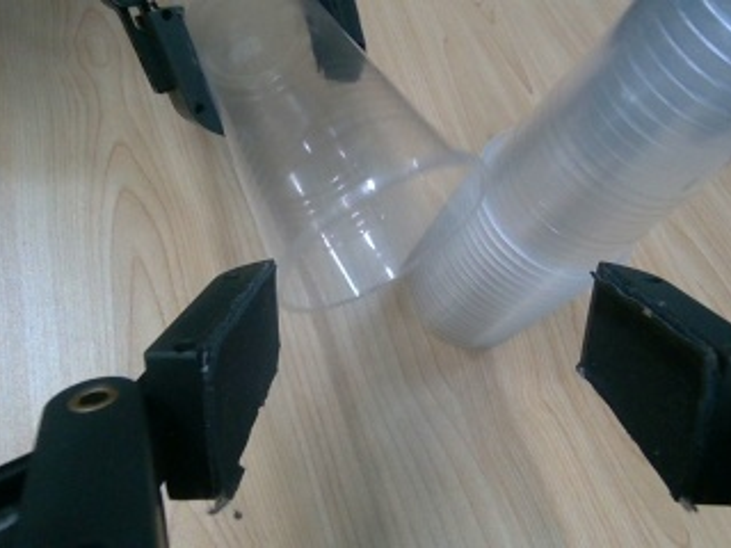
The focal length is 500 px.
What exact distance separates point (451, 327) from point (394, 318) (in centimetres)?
3.1

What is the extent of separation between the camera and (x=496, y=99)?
0.347 m

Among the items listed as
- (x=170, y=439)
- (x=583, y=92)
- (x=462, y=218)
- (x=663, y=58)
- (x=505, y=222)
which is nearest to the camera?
(x=170, y=439)

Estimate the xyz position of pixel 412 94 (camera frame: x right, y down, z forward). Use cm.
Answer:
(3.1, -11.8, 32.6)

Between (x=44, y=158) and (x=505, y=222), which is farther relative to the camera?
(x=44, y=158)

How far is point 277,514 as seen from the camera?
0.204 m

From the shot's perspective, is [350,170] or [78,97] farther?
[78,97]

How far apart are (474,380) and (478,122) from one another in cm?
17.8

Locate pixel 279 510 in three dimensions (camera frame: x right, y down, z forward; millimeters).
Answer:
(-35, 97, 205)

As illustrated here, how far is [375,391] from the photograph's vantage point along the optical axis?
23.6 centimetres

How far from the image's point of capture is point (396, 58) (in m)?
0.338

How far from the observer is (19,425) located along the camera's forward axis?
0.195m

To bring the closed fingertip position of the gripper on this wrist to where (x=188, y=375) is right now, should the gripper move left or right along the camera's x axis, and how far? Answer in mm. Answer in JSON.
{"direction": "left", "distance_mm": 36}

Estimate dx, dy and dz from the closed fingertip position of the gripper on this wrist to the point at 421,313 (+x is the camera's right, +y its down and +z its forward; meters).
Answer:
(0.016, 0.014, 0.141)

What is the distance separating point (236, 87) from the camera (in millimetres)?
152

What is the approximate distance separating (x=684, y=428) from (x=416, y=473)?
17.0cm

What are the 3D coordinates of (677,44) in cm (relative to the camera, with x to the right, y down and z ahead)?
(7.6, -5.6, 11.7)

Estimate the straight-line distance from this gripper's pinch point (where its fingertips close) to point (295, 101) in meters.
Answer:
0.070

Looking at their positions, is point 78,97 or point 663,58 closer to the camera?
point 663,58

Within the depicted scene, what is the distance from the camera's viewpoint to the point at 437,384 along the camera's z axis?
0.245 m

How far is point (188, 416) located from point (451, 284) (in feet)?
0.540

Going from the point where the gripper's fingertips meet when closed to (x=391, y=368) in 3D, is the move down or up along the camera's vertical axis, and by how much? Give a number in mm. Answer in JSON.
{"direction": "down", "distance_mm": 40}

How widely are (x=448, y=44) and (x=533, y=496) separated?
0.990ft

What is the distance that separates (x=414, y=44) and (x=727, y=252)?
0.876ft

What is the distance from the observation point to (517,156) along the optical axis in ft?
0.561

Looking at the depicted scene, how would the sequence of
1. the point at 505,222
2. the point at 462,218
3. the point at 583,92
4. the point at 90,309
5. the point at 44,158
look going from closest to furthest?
the point at 583,92
the point at 505,222
the point at 462,218
the point at 90,309
the point at 44,158

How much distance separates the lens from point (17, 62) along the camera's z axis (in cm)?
26.2
